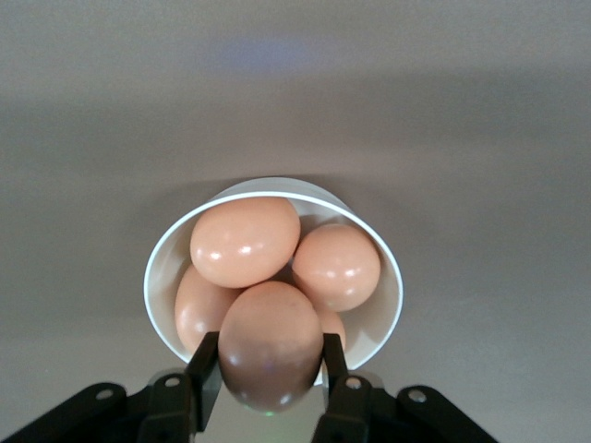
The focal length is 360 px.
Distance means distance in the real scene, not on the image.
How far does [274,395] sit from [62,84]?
0.533 feet

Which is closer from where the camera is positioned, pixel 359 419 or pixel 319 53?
pixel 359 419

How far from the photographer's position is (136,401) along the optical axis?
0.113 m

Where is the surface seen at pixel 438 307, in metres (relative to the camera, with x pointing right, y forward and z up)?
(0.090, 0.229, -0.055)

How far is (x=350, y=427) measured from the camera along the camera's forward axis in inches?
3.50

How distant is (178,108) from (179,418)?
13.1 cm

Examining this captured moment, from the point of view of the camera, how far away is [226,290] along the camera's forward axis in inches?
6.63

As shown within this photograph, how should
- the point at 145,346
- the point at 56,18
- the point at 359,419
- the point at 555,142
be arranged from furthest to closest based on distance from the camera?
the point at 145,346 → the point at 555,142 → the point at 56,18 → the point at 359,419

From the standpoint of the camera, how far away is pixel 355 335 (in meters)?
0.189

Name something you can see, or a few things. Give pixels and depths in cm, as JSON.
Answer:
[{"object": "bowl", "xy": [388, 318], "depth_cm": 17.3}, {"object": "brown egg", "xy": [269, 344], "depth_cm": 13.3}]

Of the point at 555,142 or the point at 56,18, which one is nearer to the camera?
the point at 56,18

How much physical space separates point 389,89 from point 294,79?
4.4 centimetres

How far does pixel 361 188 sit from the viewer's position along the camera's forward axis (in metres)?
0.188

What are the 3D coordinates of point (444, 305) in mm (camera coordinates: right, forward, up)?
(94, 228, -53)

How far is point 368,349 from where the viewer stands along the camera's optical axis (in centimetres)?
18.0

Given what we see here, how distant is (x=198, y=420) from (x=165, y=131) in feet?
0.414

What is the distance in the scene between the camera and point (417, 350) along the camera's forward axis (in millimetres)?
248

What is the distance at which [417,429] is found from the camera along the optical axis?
0.098 m
